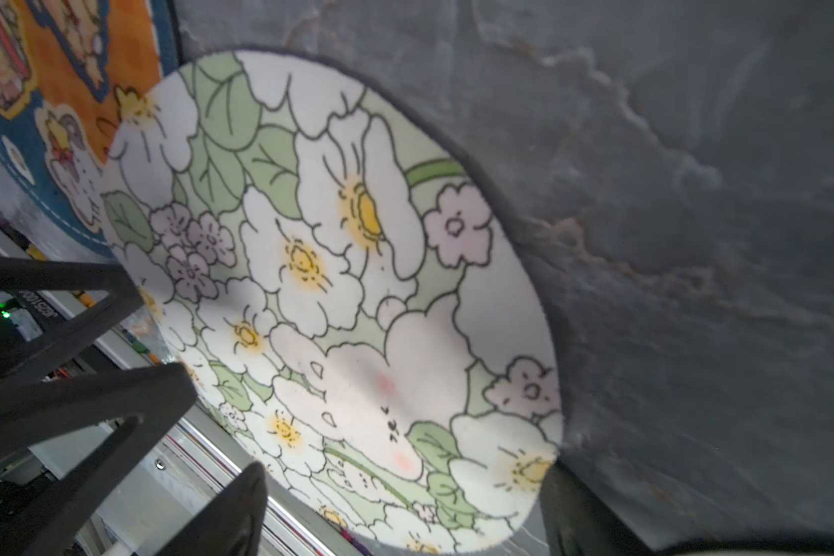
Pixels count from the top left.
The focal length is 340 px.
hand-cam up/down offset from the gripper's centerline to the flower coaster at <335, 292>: 1.8 inches up.
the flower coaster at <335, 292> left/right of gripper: Left.
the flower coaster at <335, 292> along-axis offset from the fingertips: 0.9 inches.
